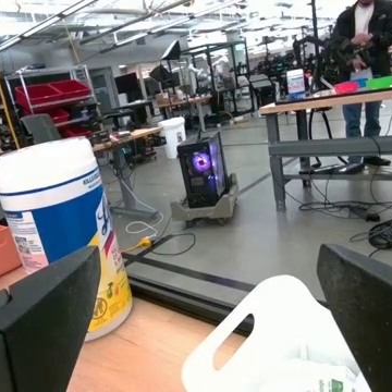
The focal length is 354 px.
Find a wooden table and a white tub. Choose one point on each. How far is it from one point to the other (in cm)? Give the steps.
Wooden table: pixel (139, 354), depth ≈ 36.5 cm
White tub: pixel (56, 235), depth ≈ 33.6 cm
Gap in the image plane ≈ 14.8 cm
Depth gap = 36.5 - 33.6 = 2.9 cm
Straight-line distance = √(gap in the image plane² + depth gap²) = √(14.8² + 2.9²) = 15.1 cm
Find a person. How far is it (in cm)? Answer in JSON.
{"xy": [364, 60], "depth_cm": 168.5}
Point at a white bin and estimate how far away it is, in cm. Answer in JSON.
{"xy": [276, 326], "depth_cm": 30.4}
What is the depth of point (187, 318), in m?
0.404
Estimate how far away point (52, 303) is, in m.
0.075
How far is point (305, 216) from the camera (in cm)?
230.2
